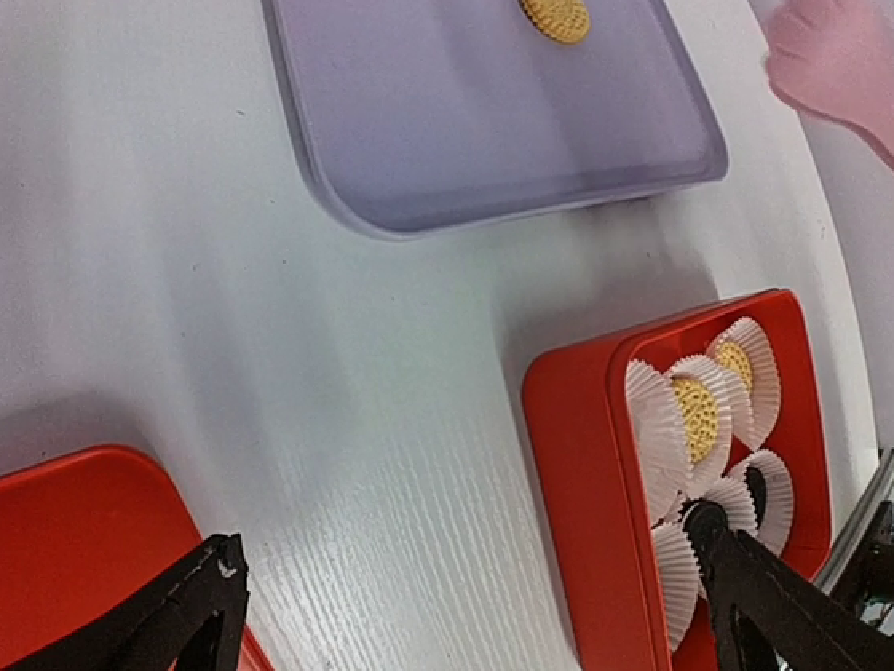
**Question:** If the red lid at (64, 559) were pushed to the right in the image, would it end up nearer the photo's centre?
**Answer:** yes

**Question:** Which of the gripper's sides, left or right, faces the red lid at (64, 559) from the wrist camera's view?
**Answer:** left

